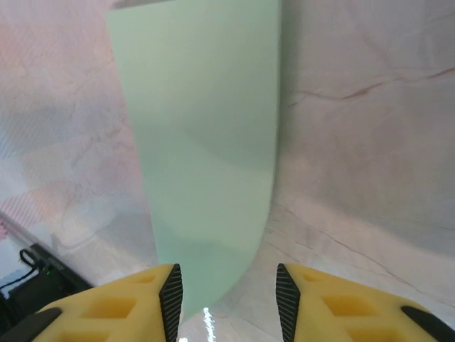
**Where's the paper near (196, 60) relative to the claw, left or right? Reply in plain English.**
The paper near (196, 60) is positioned to the gripper's left.

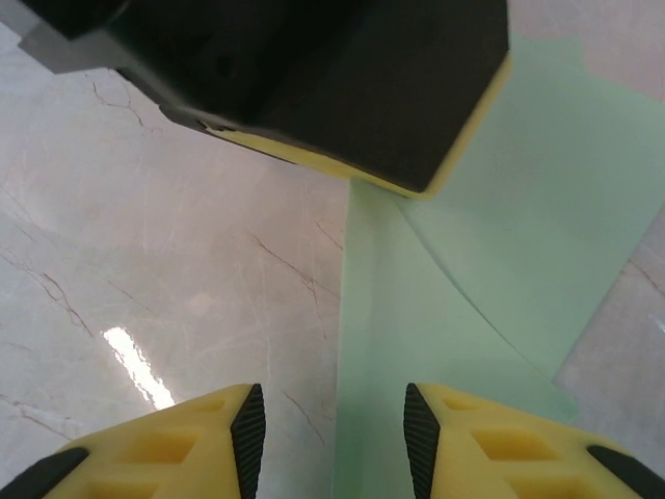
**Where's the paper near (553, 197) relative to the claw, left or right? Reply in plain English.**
The paper near (553, 197) is positioned to the gripper's right.

